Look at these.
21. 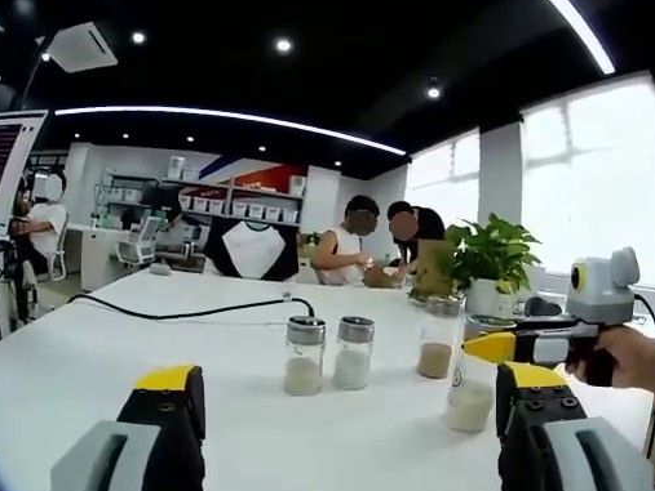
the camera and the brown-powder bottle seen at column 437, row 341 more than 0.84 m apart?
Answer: No
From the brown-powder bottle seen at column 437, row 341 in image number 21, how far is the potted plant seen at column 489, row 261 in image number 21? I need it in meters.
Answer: 0.57
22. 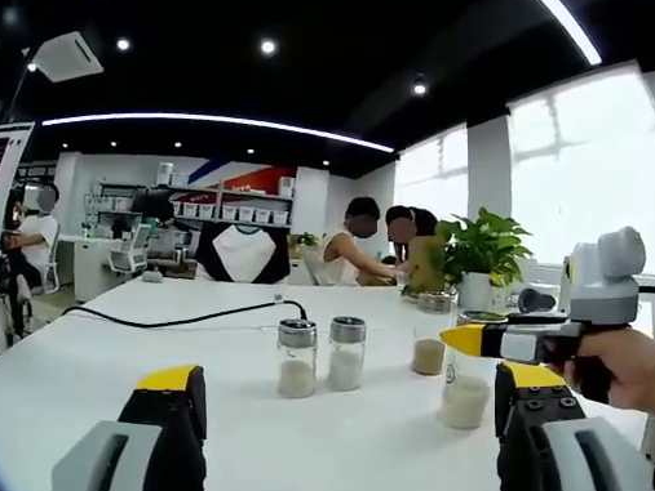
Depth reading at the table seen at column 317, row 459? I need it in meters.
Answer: 0.18
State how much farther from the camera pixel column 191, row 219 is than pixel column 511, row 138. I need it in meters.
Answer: 2.35
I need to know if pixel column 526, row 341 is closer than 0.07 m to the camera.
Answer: No
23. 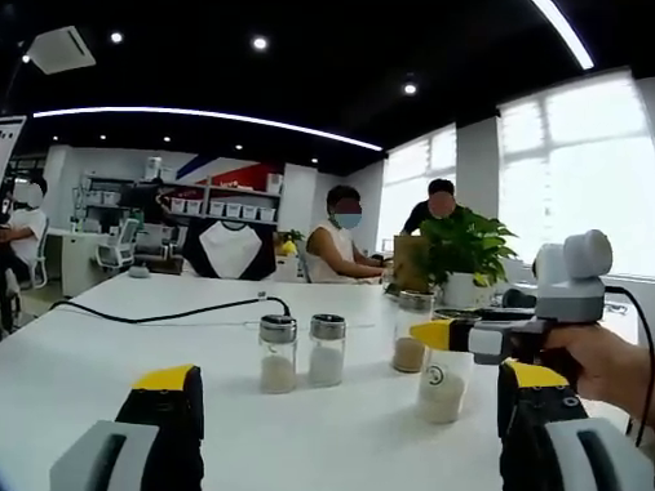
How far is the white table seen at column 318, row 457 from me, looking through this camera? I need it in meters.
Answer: 0.18
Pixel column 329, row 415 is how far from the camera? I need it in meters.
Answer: 0.25
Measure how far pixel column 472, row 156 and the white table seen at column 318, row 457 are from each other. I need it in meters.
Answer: 3.14
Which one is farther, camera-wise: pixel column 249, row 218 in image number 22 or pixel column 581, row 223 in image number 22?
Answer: pixel column 249, row 218 in image number 22
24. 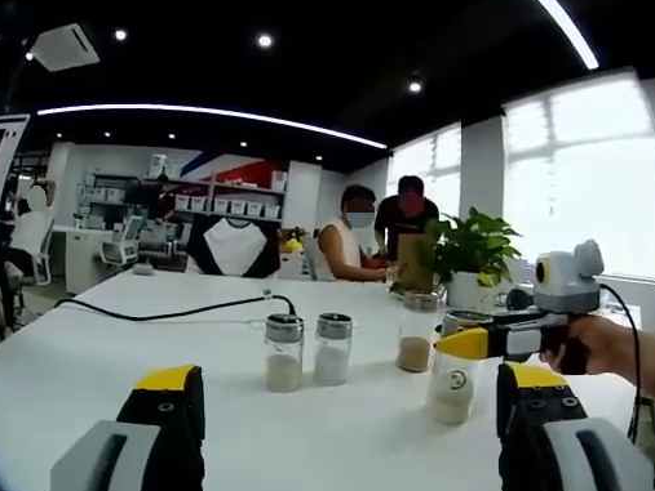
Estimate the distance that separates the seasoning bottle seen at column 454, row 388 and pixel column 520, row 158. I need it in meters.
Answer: 2.73
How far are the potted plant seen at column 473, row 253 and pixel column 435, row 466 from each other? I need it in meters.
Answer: 0.78
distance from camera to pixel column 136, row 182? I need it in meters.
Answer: 2.89
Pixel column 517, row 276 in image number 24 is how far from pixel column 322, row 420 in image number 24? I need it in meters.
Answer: 1.28
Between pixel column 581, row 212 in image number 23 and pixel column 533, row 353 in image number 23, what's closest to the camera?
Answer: pixel column 533, row 353 in image number 23
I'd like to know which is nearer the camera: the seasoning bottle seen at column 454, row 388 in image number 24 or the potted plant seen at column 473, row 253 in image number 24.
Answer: seasoning bottle
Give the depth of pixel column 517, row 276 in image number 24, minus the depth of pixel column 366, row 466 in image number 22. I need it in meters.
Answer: 0.94
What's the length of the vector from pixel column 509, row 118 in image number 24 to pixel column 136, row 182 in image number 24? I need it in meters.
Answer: 4.54
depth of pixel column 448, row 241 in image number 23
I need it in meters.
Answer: 0.88
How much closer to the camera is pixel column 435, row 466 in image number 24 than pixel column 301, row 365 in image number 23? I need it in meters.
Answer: 0.21
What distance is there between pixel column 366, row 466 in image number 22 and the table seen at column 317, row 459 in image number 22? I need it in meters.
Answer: 0.04
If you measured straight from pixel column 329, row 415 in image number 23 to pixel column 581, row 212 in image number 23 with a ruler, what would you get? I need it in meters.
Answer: 2.40
